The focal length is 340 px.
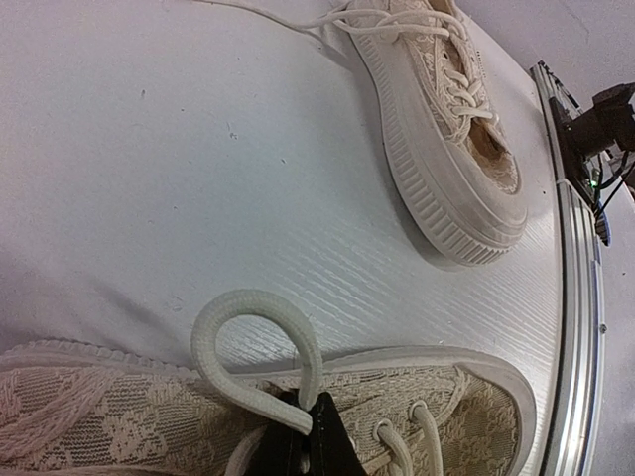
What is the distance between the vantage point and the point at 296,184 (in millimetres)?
174

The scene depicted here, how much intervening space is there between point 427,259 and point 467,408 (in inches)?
3.74

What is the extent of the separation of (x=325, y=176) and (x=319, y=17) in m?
0.16

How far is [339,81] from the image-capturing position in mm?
219

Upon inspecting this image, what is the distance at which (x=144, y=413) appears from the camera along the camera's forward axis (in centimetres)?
7.4

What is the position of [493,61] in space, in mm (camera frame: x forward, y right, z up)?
(386, 260, 239)

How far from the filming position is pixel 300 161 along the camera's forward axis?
0.591ft

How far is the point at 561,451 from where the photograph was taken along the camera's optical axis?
0.19 meters

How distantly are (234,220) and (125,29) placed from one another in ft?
0.47

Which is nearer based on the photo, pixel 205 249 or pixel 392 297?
pixel 205 249

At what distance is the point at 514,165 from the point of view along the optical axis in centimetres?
19.6

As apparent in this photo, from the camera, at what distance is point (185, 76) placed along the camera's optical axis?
0.550ft

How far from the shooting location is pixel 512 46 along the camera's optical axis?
468mm

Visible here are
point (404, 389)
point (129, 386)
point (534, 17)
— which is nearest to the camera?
point (129, 386)

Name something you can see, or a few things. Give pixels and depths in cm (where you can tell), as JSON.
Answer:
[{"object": "loose lace", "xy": [299, 25]}, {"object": "metal rail", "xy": [571, 297], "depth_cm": 26.0}]

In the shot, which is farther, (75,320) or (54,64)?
(54,64)

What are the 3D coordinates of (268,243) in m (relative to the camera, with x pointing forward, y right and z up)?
(0.156, -0.019, -0.005)

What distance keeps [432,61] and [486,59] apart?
28.3 cm
